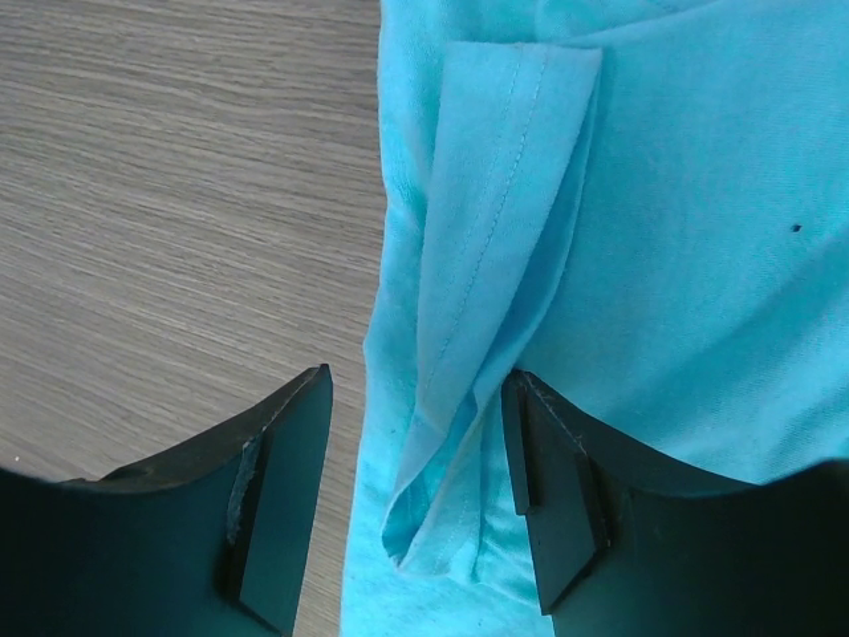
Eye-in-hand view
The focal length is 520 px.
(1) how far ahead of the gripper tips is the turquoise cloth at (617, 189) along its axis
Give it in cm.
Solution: Estimated 2.6 cm.
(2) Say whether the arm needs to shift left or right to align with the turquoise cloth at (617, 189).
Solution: Going by the photo, right.
